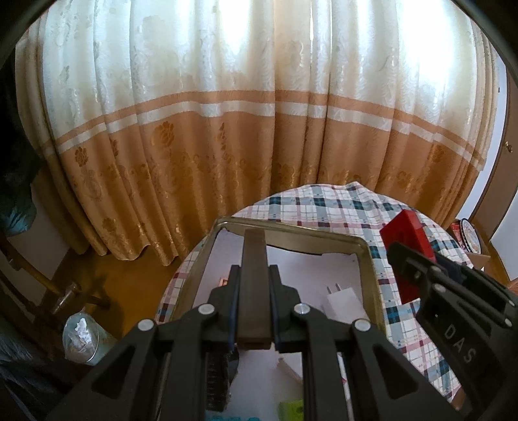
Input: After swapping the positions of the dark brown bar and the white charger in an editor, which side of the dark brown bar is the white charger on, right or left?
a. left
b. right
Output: a
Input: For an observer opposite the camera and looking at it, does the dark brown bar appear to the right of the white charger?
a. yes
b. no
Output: a
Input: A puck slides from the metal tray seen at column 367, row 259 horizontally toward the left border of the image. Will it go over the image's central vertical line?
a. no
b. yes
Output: b
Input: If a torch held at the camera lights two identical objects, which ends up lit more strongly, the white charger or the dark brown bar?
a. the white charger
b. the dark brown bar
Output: b
